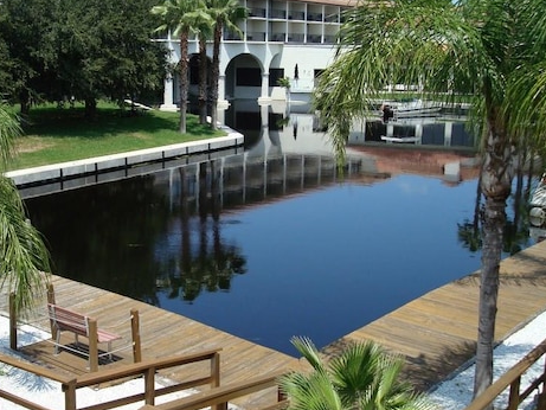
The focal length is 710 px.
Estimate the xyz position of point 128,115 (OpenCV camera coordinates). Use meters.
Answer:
(-8.98, -5.56, 43.70)

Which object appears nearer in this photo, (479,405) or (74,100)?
(479,405)

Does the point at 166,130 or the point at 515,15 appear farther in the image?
the point at 166,130

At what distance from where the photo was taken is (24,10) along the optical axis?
34369 mm

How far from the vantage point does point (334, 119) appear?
761cm

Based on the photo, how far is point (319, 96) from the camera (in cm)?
757

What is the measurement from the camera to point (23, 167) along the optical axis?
1114 inches

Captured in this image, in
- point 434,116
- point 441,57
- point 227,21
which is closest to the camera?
point 441,57

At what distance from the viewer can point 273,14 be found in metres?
68.3

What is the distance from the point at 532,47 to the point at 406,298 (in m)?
8.75

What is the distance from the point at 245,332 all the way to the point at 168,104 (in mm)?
42651

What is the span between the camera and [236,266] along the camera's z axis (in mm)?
17291

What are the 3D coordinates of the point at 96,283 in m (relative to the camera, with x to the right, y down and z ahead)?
(-3.93, 1.75, 15.57)

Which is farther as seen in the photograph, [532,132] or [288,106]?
[288,106]

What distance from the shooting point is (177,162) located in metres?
34.4

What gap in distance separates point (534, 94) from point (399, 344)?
17.3 feet

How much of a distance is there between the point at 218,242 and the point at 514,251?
7838 millimetres

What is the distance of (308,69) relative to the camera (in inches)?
2727

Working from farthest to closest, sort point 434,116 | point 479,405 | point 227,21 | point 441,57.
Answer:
point 434,116, point 227,21, point 441,57, point 479,405

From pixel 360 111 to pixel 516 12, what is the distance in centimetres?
181

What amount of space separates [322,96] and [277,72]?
208ft

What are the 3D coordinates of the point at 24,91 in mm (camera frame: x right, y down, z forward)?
(-12992, -5917, 36447)

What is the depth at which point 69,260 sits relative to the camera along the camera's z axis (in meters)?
17.5
